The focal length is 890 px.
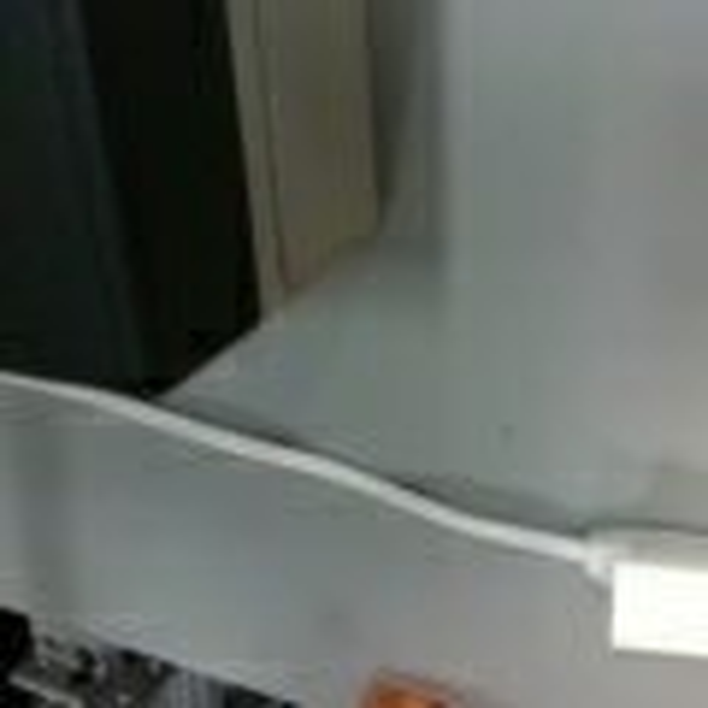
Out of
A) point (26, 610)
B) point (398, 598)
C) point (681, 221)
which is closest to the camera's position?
point (681, 221)

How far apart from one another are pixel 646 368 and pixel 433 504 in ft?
0.281

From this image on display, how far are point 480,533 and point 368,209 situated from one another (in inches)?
4.40

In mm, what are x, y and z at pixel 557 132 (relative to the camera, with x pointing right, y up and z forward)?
(46, 66, 237)

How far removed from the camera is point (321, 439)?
31.3cm

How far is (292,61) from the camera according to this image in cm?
20.7

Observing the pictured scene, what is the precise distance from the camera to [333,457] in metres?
0.315

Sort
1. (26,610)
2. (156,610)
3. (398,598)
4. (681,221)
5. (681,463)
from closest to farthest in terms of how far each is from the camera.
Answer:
(681,221)
(681,463)
(398,598)
(156,610)
(26,610)

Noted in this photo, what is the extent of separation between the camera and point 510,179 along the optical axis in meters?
0.247

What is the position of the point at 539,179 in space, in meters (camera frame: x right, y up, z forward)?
(0.043, 0.055, 0.244)

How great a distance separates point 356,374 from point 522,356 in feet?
0.190

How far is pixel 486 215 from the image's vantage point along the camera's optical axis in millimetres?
254

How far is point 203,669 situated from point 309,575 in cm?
8.8

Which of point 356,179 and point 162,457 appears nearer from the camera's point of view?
point 356,179

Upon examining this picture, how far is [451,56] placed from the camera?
0.240 meters

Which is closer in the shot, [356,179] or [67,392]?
[356,179]

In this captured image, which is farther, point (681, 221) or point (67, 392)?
point (67, 392)

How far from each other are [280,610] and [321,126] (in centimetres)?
21.0

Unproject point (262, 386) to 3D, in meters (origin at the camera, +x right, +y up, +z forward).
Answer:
(-0.042, -0.002, 0.315)

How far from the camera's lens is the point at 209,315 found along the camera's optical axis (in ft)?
0.622

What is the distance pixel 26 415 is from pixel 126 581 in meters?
0.084

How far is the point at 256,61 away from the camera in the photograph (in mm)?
194

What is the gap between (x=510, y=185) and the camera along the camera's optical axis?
24.8cm
